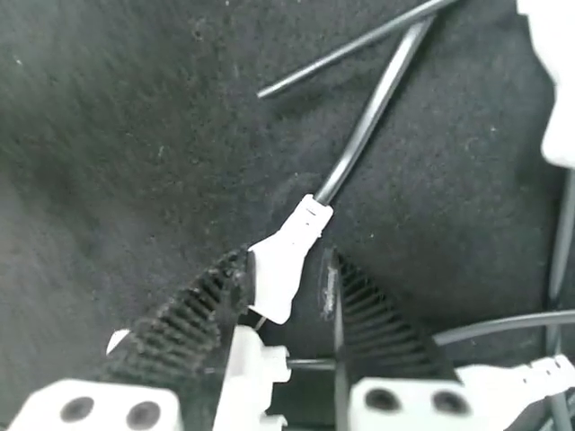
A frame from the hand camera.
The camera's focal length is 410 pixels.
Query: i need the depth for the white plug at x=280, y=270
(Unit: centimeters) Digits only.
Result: 12
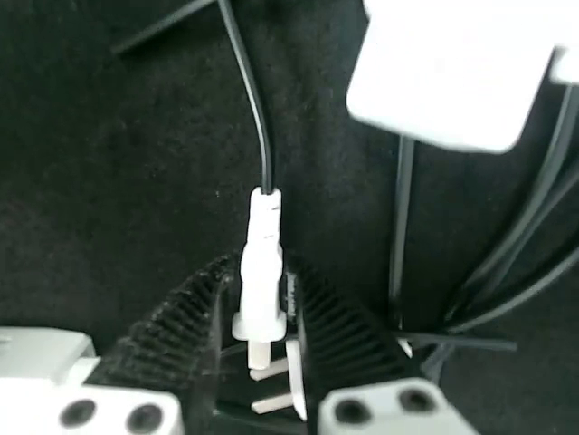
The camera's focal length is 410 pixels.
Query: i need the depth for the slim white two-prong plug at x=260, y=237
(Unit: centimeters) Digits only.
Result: 11
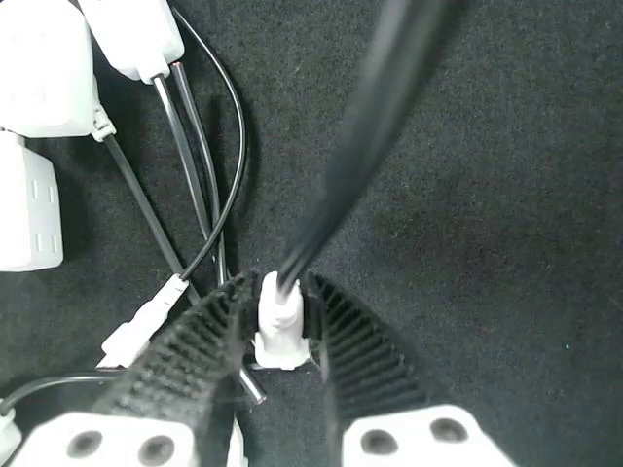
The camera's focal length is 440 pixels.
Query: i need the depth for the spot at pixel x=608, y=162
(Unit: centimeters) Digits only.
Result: 17
